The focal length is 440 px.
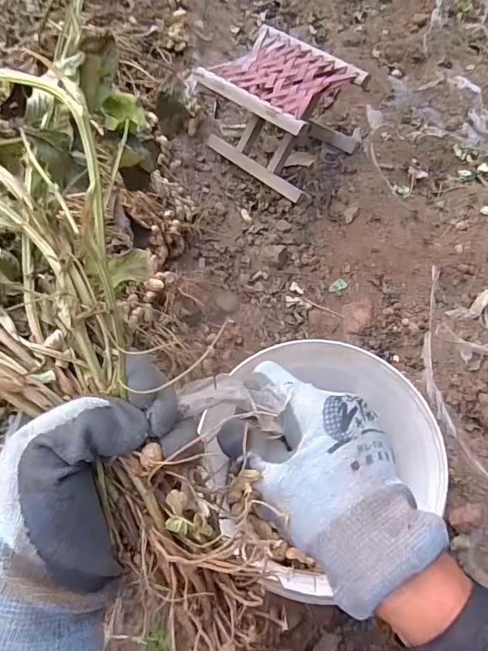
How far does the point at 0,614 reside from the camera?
6.98 inches

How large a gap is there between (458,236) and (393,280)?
19.1 cm

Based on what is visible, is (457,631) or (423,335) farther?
(423,335)

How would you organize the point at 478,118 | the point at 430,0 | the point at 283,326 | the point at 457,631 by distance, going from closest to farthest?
1. the point at 457,631
2. the point at 283,326
3. the point at 478,118
4. the point at 430,0

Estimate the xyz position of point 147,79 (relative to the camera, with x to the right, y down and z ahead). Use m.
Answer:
(-0.220, -0.562, 1.007)

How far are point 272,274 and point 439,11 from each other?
3.372ft

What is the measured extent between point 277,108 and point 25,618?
83.2 centimetres

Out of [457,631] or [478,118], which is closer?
[457,631]

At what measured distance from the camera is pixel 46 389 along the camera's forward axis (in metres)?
0.199

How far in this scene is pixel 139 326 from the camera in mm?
716

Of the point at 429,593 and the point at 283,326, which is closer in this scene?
the point at 429,593

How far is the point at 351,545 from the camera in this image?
0.195 meters

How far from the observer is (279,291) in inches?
34.51

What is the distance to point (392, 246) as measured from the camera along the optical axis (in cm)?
87.3

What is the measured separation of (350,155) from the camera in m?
0.994

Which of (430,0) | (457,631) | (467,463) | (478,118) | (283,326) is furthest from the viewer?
(430,0)

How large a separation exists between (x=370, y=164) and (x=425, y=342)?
17.54 inches

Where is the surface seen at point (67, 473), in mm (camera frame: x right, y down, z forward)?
(-72, 60, 180)

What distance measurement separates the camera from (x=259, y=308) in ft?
2.822

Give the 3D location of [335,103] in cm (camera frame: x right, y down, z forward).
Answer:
(22.6, -55.2, 109.7)

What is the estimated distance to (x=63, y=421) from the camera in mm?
185

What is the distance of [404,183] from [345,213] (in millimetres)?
183

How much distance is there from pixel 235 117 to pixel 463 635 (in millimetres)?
1140
